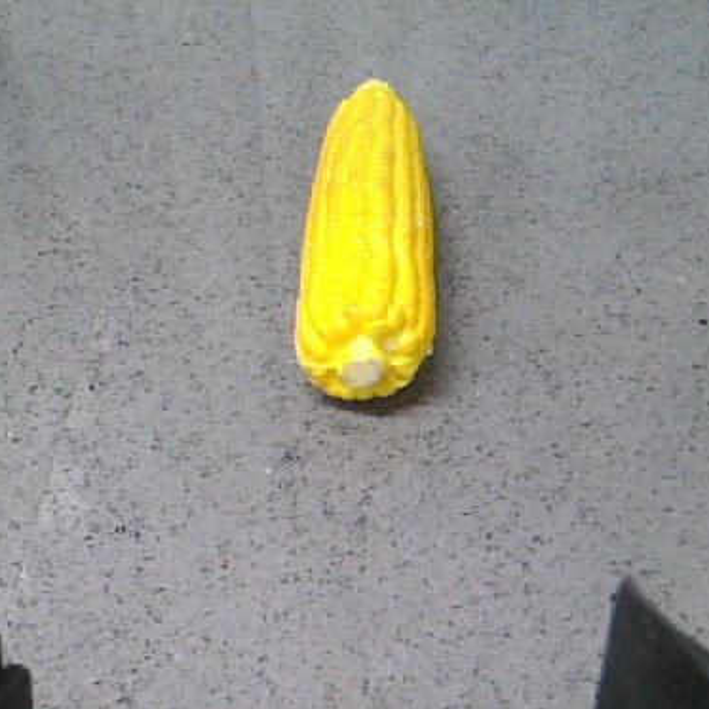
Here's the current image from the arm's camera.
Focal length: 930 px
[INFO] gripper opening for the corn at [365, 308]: 4.6 cm
